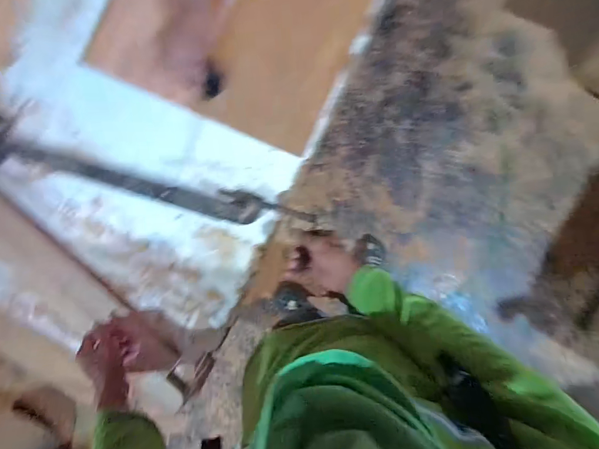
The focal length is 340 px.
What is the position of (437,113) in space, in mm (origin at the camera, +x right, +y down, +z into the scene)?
(558, -459, 1471)

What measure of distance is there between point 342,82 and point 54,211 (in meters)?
0.637

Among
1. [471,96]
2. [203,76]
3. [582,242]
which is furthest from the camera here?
[471,96]

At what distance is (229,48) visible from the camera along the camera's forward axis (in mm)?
622

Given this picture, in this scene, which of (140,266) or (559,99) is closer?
(140,266)

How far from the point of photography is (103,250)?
64.5 centimetres

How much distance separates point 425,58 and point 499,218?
73.5 centimetres

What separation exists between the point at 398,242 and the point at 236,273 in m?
1.004

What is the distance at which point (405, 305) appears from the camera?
1.451 ft

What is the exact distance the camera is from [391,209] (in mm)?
1489

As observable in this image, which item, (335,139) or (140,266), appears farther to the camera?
(335,139)

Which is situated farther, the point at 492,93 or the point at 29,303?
the point at 492,93

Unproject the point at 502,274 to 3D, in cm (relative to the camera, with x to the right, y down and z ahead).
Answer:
(78.1, 19.4, 142.8)

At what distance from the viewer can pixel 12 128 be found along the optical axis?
634 mm

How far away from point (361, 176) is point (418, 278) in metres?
0.497

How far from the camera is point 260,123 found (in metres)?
0.649

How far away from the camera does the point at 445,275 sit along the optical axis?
1504 millimetres

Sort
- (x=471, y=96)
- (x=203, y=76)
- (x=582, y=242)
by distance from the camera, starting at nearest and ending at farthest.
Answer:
(x=203, y=76) → (x=582, y=242) → (x=471, y=96)

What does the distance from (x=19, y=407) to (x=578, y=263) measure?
2.414 meters

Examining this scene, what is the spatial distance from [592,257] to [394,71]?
1.022 metres

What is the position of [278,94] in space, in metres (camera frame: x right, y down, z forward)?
(-0.043, -0.246, 0.637)

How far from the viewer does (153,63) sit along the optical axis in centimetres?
60.1

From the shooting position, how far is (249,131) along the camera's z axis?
65.6 centimetres
